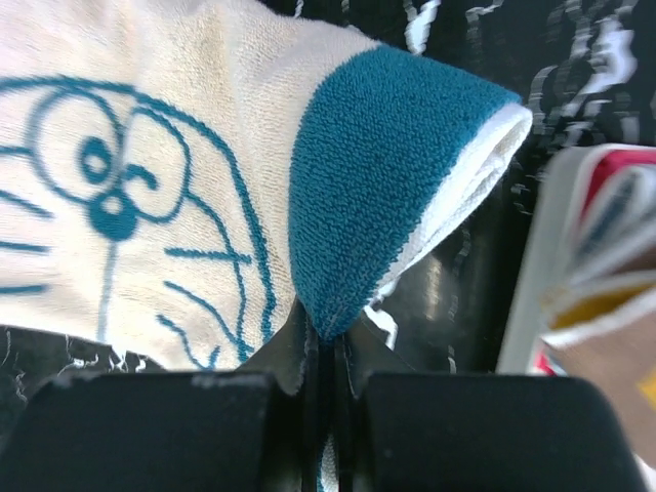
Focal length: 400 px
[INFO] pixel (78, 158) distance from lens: 20.0 centimeters
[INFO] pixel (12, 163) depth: 19.7 centimeters
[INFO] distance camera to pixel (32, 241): 20.7 centimeters
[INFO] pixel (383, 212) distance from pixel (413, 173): 1.3 centimeters
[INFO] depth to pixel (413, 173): 10.7 centimeters
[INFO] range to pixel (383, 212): 10.8 centimeters
